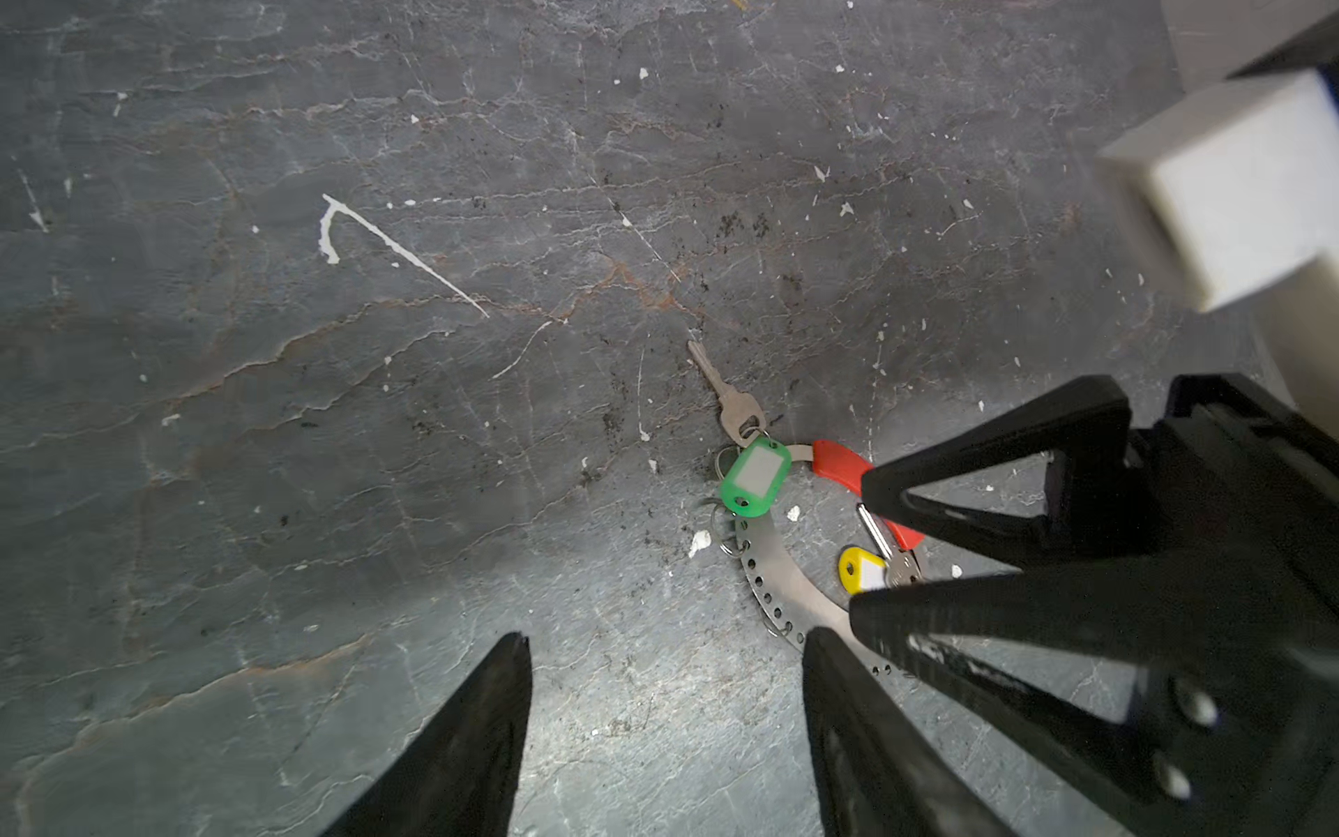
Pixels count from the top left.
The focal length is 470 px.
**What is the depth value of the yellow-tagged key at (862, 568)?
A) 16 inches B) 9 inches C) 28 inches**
B

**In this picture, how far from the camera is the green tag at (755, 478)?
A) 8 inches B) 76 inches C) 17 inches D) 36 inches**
A

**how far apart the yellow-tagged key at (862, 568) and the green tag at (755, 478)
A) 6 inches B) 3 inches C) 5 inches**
B

